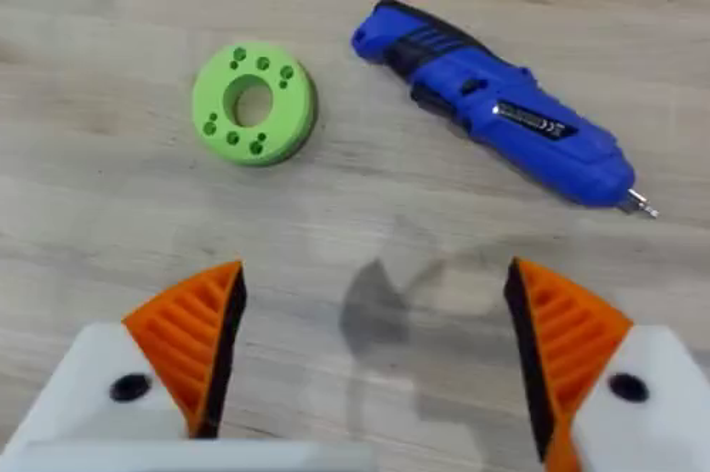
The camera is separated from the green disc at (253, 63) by 371 millimetres.
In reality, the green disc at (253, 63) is 90 millimetres wide.
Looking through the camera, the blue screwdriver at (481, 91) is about 326 millimetres away.
